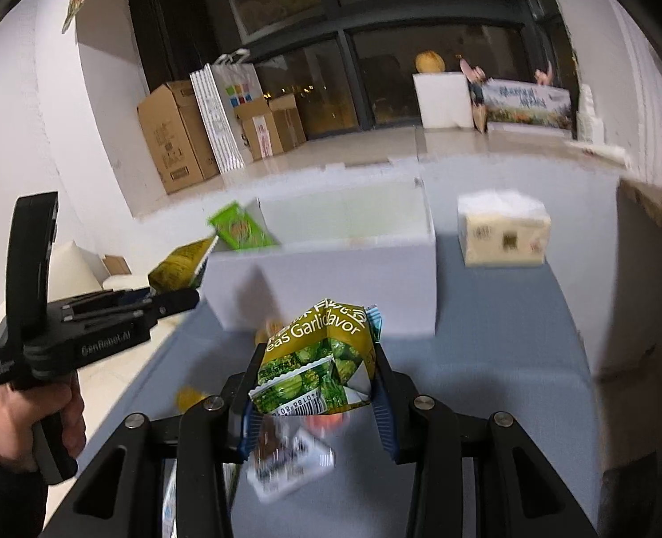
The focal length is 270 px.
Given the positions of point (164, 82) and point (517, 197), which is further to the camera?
point (164, 82)

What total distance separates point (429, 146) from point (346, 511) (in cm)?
60.8

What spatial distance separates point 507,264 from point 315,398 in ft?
1.203

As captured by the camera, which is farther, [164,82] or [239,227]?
[164,82]

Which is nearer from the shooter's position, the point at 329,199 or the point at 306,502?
the point at 306,502

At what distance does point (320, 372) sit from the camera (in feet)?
0.301

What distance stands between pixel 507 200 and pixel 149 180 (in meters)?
1.074

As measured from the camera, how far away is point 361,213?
0.429 meters

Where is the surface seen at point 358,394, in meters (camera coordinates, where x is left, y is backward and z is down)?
(-0.011, -0.092, 0.045)

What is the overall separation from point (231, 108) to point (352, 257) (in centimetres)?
82.1

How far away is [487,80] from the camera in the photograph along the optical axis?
51.4cm

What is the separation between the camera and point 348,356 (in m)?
0.094

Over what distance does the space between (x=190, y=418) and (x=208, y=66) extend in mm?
965

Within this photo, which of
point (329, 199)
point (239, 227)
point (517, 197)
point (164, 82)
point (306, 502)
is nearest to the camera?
point (306, 502)

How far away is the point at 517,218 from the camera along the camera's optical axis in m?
0.296

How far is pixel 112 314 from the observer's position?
0.396ft

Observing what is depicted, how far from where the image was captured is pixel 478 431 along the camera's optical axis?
2.45 inches

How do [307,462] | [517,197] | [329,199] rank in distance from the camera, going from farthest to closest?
[329,199] → [517,197] → [307,462]

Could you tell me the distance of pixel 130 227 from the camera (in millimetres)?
794

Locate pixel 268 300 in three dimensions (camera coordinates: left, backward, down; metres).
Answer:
(0.071, -0.302, 0.036)

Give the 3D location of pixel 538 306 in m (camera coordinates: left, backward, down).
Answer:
(-0.257, -0.263, 0.043)

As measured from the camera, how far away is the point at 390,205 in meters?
0.409

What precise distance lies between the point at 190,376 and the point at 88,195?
105.6 cm
